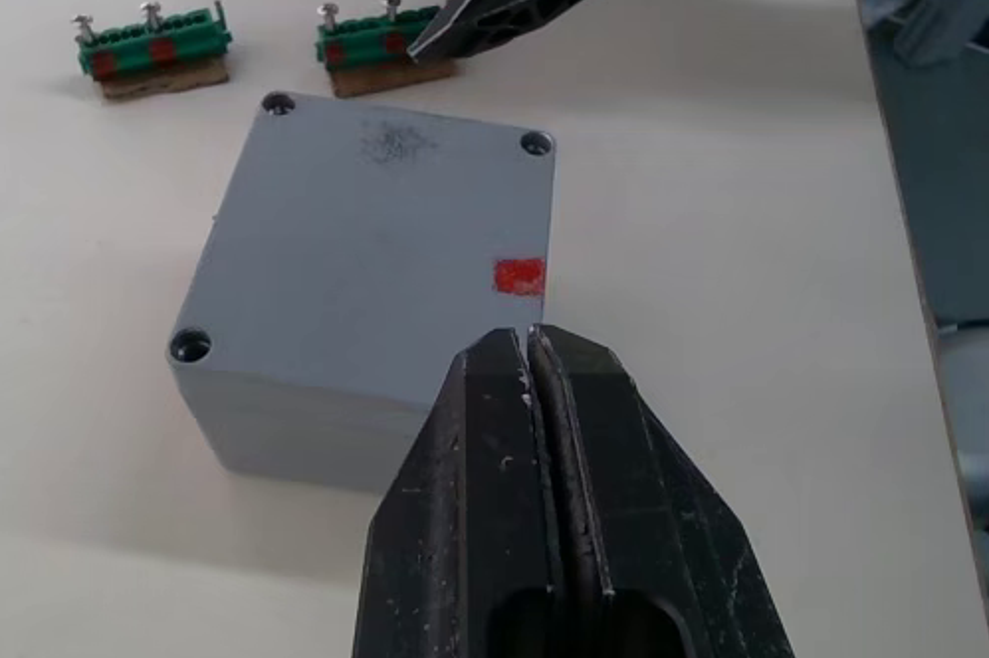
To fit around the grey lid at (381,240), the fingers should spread 2.7 inches.
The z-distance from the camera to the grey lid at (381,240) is 6.5 inches.
